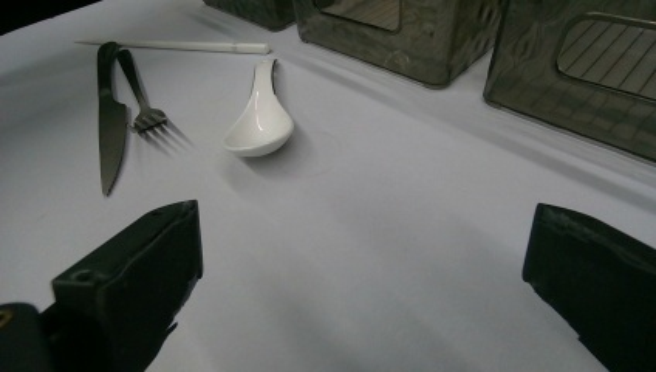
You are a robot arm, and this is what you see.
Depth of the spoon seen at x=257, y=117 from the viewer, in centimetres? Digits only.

21.8

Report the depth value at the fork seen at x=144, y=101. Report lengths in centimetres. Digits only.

26.3

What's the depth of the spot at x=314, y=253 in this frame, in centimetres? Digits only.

15.5

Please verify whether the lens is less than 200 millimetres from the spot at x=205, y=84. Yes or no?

No.

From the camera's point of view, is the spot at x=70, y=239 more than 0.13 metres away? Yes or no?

Yes.

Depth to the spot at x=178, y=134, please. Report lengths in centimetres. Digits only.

23.1

